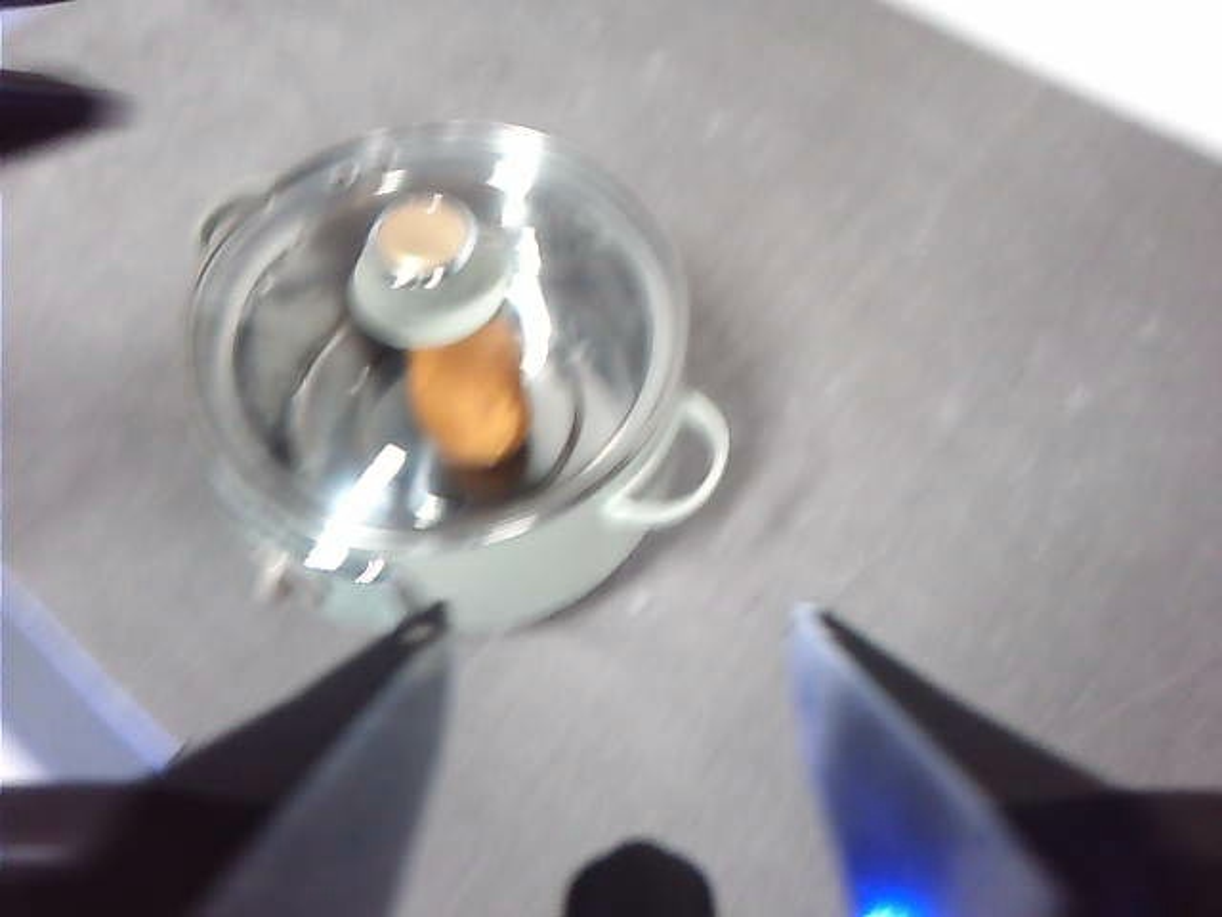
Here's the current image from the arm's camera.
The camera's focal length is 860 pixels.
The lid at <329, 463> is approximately 23.6 cm in width.
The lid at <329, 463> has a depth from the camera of 48.6 cm.
